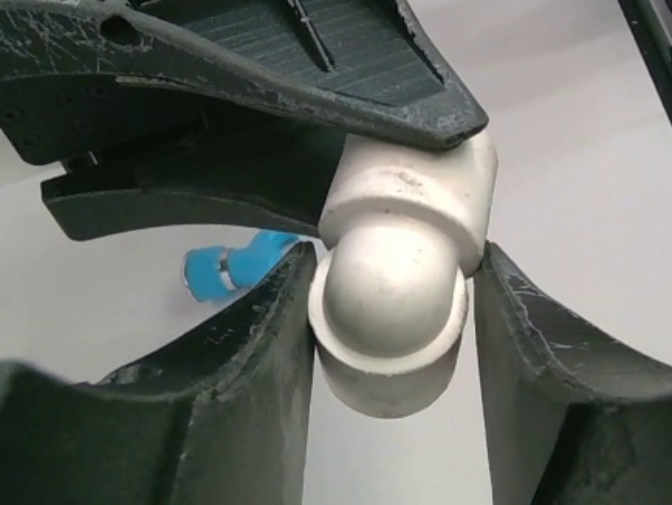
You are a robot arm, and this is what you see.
<question>Would you say the white fitting is less than 16 mm from the gripper's fingertips?</question>
<answer>Nope.</answer>
